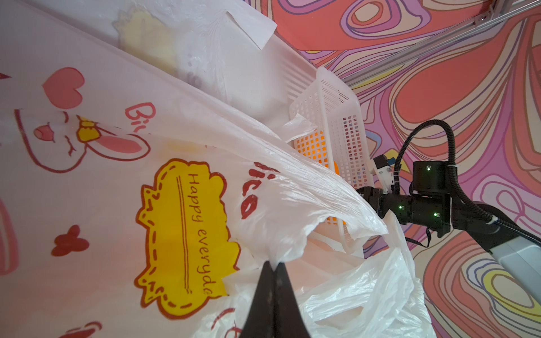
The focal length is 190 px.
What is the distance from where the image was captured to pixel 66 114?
6.94 inches

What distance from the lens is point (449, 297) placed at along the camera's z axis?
580 mm

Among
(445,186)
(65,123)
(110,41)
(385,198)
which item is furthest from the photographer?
(385,198)

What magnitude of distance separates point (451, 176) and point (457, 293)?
1.492 ft

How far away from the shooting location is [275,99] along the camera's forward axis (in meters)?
0.426

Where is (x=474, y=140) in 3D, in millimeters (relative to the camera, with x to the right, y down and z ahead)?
(593, -70, 552)

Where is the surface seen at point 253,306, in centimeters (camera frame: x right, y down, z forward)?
(-0.6, 4.6, 6.7)

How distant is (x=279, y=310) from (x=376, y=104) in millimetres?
823

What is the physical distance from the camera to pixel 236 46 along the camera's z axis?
0.357 m

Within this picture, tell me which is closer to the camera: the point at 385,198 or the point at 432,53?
the point at 385,198

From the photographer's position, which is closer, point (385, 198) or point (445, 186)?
point (445, 186)

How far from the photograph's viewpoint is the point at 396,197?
42.4cm

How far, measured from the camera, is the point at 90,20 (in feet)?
0.637

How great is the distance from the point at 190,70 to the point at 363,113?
0.690 meters

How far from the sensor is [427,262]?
0.614m

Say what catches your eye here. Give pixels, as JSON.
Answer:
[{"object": "open plastic bag", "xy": [181, 223]}]

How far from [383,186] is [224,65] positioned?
43.7 cm

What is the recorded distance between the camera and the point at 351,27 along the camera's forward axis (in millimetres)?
535
